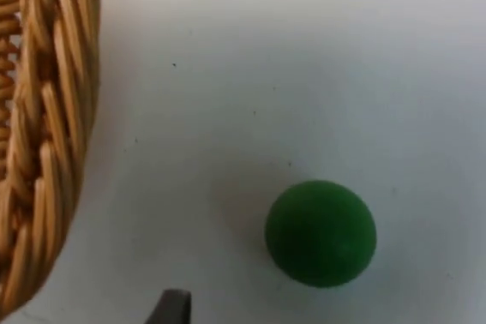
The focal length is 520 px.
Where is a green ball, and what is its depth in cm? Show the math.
Pixel: (319, 228)
Edge pixels: (265, 234), (375, 234)
Apparent size = 375 - 265 = 110 px
Real size ~ 4.3 cm
Depth = focal length * real size / apparent size = 520 * 4.3 / 110 = 20.3 cm
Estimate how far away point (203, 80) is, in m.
0.25
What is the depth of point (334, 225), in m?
0.20
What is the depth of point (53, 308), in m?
0.23
